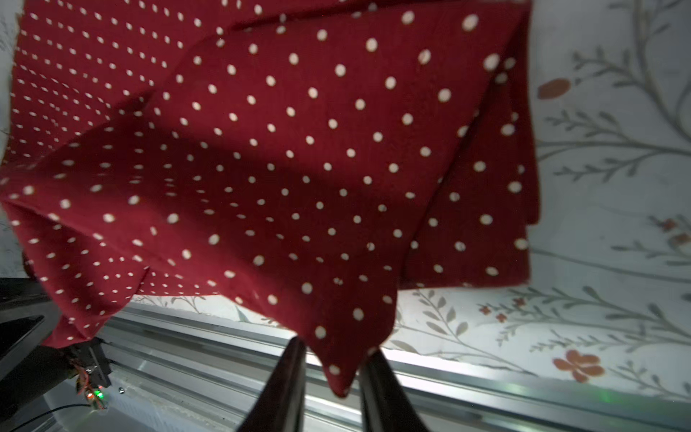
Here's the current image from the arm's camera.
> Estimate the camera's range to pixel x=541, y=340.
0.109 metres
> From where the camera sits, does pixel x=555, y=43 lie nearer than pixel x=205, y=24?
yes
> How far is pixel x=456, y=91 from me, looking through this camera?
0.087 metres
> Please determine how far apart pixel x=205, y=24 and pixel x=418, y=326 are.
0.180 metres
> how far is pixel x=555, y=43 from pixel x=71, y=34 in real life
0.261 metres
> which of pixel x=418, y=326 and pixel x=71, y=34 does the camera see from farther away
pixel x=71, y=34
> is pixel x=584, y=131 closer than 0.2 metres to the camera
yes
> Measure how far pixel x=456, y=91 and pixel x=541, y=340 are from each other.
0.108 metres
